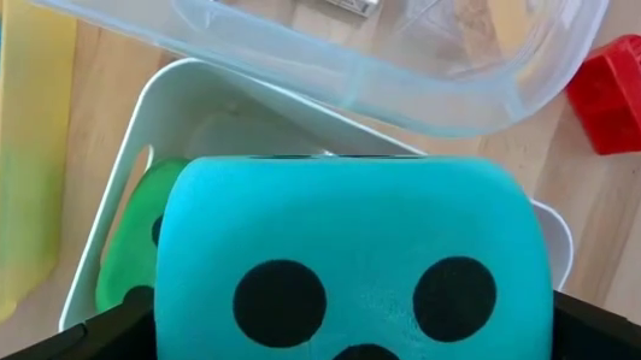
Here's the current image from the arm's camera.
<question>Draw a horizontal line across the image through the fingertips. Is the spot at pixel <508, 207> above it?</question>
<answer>Yes.</answer>
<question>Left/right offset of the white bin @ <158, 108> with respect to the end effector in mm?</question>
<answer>71 millimetres to the left.</answer>
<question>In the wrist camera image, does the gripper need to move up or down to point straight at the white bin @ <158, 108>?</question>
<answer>Up.</answer>
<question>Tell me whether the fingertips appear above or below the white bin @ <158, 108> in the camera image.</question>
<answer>Below.</answer>
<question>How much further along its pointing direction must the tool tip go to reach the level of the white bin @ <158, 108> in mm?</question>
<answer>69 millimetres.</answer>
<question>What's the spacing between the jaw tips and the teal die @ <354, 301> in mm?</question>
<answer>38 millimetres.</answer>
